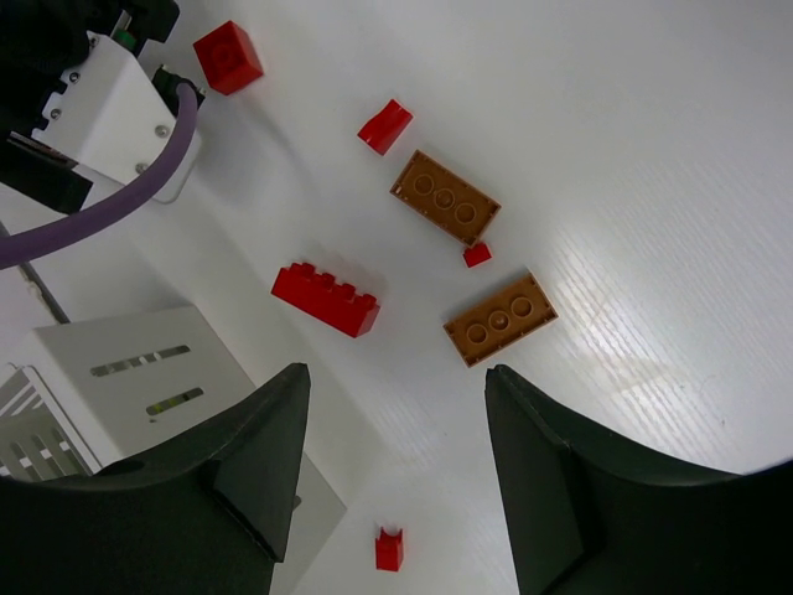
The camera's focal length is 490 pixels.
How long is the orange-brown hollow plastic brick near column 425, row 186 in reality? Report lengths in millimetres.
That's around 63 millimetres.
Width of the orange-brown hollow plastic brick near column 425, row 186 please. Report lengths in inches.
About 1.2 inches.
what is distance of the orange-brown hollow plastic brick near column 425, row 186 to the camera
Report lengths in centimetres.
Looks like 30.7 centimetres.
